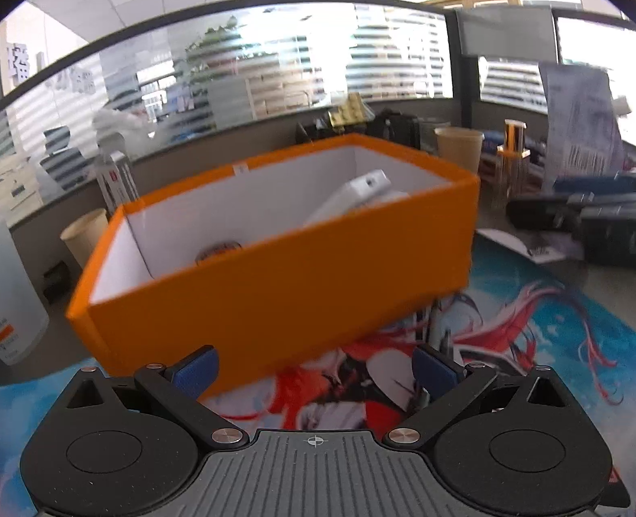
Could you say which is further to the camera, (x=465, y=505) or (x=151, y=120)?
(x=151, y=120)

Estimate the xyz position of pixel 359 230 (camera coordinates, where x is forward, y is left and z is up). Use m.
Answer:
(0.168, -0.023, 0.016)

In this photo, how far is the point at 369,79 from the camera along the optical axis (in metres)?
0.482

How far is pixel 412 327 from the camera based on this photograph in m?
0.223

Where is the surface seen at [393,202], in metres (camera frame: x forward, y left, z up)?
(0.170, -0.044, 0.033)

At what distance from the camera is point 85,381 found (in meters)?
0.069

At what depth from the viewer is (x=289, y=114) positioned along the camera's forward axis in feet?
1.499

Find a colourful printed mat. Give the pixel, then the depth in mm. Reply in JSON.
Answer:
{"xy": [518, 339], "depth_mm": 191}

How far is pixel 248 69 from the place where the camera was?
401 millimetres

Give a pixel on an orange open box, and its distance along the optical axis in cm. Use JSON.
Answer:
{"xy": [276, 286], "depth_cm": 16.4}

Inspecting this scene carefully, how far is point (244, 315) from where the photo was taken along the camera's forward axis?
0.164 metres

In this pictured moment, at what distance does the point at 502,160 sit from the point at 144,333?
16.56 inches

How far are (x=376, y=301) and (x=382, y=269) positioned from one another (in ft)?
0.082

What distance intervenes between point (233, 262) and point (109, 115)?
0.404 meters

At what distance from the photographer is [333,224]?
0.526 feet

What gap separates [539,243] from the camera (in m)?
0.290

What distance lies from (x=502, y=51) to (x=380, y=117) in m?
0.317

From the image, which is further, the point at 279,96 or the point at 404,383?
the point at 279,96

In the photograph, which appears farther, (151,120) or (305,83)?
(305,83)
